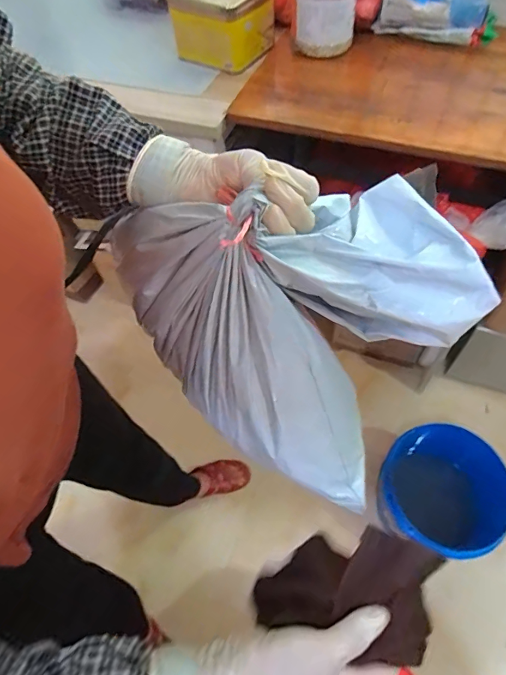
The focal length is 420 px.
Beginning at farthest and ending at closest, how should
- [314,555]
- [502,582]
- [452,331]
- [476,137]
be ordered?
[502,582], [476,137], [314,555], [452,331]

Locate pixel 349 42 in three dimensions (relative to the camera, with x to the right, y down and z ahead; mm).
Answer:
(221, -676, 906)

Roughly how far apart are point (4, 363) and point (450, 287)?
276 mm

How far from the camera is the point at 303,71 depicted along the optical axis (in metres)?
0.91

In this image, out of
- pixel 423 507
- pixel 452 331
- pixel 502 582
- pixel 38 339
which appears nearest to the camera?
pixel 38 339

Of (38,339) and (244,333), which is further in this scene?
(244,333)

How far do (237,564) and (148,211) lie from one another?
36.86 inches

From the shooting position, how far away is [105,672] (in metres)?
0.27

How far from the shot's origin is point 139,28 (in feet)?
3.80

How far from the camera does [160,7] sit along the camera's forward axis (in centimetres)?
110.6

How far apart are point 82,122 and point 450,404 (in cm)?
120.3

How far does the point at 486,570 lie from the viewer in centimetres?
105.0

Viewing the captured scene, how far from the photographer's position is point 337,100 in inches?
32.36

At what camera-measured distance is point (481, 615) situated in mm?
1017

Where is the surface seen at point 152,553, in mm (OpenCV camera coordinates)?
(-238, 518, 1072)

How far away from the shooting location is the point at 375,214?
12.85 inches

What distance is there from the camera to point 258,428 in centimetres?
33.6

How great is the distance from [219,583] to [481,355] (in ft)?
2.94

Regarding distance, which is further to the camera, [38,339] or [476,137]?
[476,137]

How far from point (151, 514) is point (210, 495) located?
0.16m

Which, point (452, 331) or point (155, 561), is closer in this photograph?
point (452, 331)

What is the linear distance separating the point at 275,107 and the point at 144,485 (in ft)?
2.57

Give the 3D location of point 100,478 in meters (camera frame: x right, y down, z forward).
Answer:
(-0.262, 0.242, 0.767)
